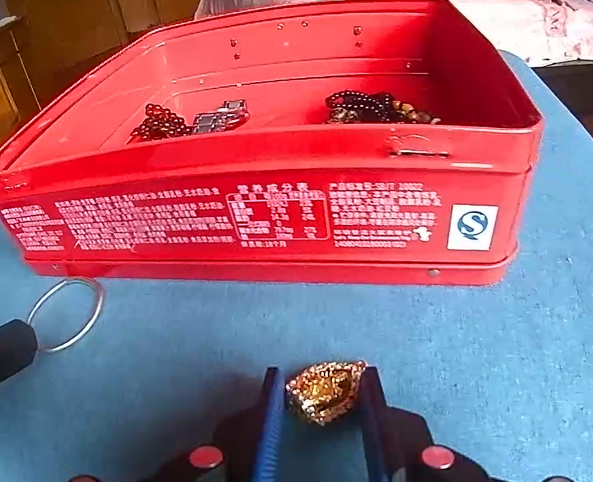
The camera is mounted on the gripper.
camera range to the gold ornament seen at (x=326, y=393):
11.8 cm
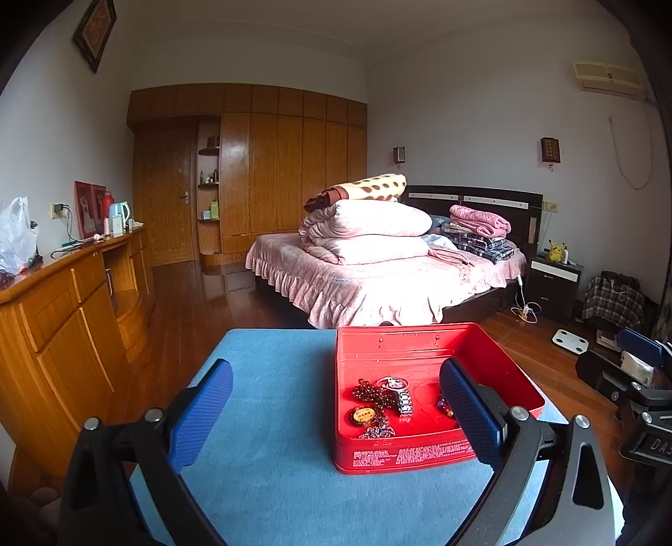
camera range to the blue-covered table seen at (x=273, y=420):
29.7 cm
